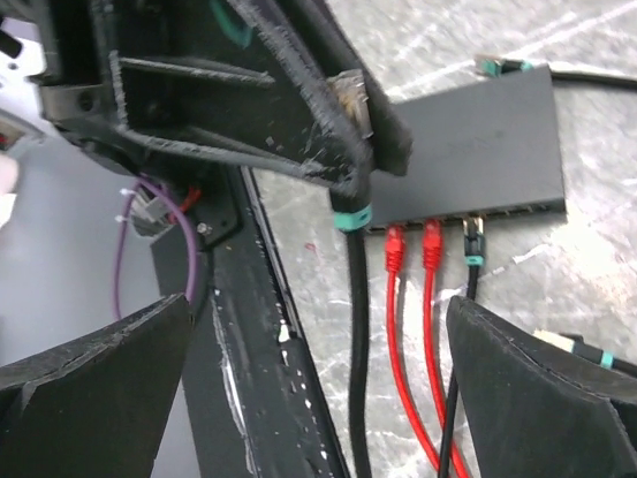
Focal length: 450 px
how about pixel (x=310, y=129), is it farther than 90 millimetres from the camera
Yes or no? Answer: yes
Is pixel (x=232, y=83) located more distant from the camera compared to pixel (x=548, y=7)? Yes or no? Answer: no
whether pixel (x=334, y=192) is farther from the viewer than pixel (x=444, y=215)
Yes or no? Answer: no
